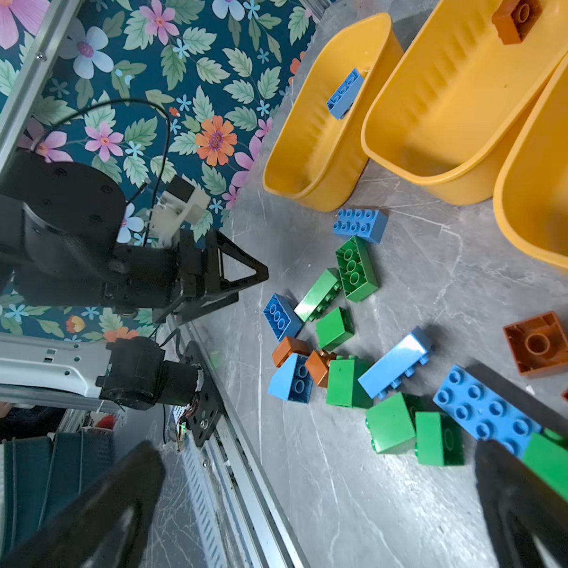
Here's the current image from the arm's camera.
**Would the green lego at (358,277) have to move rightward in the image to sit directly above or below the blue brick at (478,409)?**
yes

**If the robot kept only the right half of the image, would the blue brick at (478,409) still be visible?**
yes

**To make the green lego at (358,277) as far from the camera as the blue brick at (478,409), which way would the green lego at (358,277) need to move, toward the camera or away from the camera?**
toward the camera

